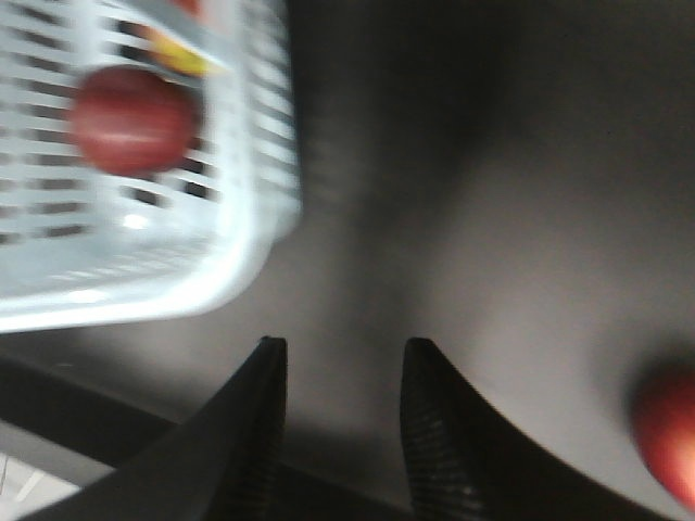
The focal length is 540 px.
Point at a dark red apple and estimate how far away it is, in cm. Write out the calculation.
Location: (131, 118)
Opposite edges: (115, 173), (149, 72)
Span in the image = sqrt((149 - 115)^2 + (173 - 72)^2) = 107 px
True span: about 6.9 cm
Depth = focal length * true span / span in the image = 540 * 6.9 / 107 = 34.8 cm
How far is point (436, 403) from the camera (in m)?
0.104
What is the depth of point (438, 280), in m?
0.382
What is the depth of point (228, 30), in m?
0.240
